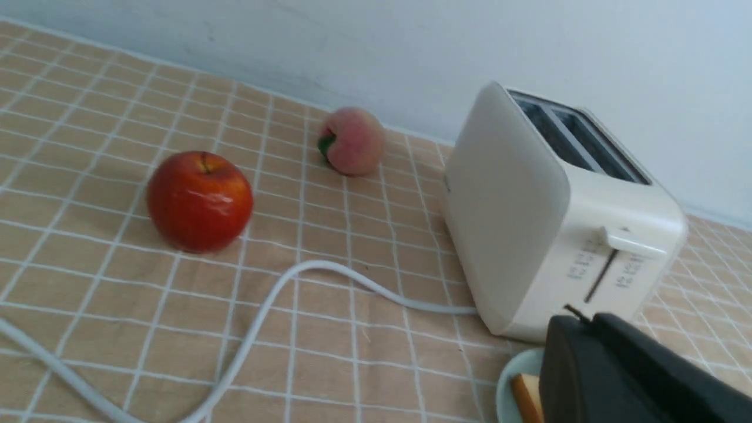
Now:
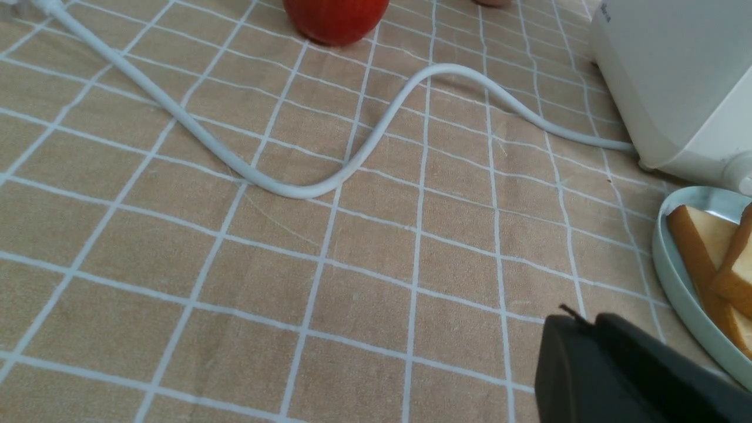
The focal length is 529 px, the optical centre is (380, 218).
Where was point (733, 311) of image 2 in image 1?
out of view
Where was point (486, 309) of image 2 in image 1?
out of view
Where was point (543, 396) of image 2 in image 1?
on the gripper
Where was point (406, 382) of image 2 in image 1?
out of view
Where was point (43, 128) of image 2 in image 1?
out of view
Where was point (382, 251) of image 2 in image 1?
out of view
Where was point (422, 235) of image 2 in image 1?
out of view
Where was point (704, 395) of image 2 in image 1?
on the gripper
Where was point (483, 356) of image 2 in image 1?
out of view
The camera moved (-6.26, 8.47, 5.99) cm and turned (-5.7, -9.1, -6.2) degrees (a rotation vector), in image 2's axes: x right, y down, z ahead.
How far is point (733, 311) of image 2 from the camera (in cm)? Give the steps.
Same point in image 1: out of view, so can't triangulate
Depth ≈ 29.4 cm
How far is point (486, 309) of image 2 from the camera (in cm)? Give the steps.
Same point in image 1: out of view, so can't triangulate
Depth ≈ 25.8 cm
